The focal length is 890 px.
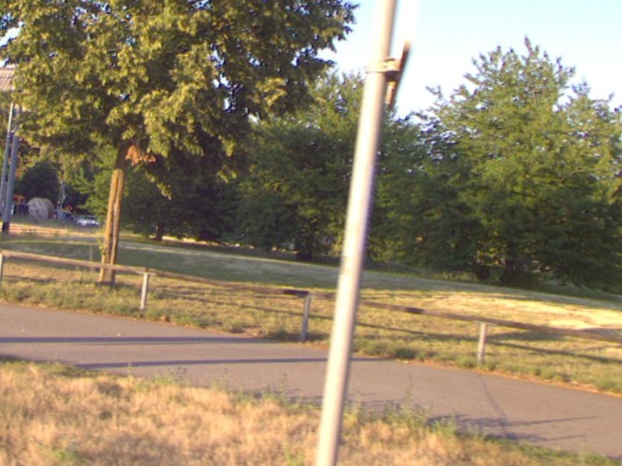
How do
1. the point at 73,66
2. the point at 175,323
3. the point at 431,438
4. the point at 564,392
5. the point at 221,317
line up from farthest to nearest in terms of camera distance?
the point at 73,66, the point at 221,317, the point at 175,323, the point at 564,392, the point at 431,438

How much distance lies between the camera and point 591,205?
119ft

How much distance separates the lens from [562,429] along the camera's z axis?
902cm

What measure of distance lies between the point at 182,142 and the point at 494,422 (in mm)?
7681

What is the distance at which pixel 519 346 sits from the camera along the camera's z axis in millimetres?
15256

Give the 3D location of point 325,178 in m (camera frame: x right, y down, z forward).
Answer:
(0.52, -2.46, 43.22)

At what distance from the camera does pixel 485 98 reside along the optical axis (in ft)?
129

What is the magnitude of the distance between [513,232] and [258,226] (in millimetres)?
13388

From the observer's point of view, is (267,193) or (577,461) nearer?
(577,461)

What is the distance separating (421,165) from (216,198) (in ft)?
50.6

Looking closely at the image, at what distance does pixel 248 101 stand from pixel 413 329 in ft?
15.3

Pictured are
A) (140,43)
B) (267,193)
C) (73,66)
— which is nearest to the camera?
(140,43)

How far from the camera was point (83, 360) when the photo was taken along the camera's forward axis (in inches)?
345

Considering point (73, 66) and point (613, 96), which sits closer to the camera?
point (73, 66)

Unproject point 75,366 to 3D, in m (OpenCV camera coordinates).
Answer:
(-2.22, 1.23, 8.18)

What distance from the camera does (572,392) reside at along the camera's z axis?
1150 centimetres

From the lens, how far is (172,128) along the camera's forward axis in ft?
44.4

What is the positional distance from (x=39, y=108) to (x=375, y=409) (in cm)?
871

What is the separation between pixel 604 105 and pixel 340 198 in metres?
11.3

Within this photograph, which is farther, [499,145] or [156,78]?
[499,145]

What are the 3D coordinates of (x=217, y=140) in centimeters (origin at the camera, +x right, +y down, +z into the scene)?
(-175, -167, 1652)

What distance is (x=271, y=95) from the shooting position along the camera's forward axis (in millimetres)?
14480

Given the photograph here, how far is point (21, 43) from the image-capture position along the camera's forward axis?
1507 cm
